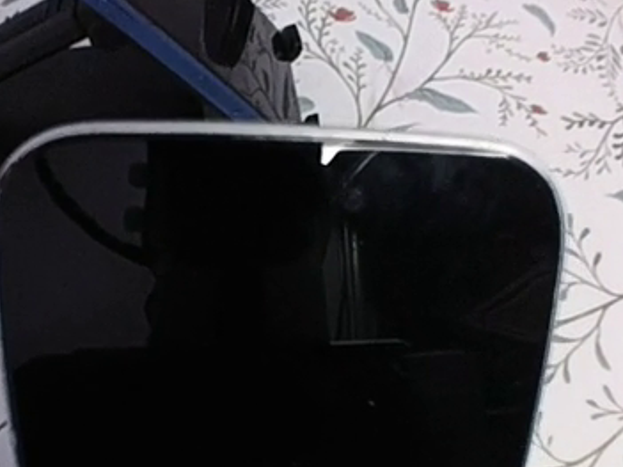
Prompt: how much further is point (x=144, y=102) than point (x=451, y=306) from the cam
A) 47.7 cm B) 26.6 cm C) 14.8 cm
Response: C)

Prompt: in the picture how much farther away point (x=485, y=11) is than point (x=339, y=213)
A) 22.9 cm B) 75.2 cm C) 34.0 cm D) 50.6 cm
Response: A)

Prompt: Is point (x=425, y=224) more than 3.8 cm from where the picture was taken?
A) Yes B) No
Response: A)

